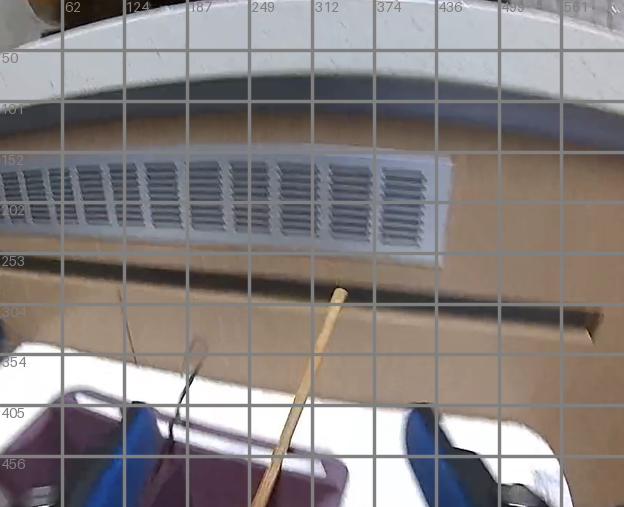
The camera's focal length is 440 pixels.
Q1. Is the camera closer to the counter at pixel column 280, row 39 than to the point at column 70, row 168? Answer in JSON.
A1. {"result": true}

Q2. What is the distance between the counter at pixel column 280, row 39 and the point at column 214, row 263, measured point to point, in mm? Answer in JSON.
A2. {"result_mm": 188}

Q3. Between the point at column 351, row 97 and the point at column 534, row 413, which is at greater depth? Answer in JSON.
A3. {"result": "point at column 534, row 413"}

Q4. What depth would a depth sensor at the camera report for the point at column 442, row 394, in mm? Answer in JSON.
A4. {"result_mm": 364}

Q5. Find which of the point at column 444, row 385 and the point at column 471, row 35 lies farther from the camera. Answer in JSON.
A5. {"result": "point at column 444, row 385"}

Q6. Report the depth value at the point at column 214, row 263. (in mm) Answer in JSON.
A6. {"result_mm": 357}

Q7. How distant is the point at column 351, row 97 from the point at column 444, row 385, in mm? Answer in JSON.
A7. {"result_mm": 251}

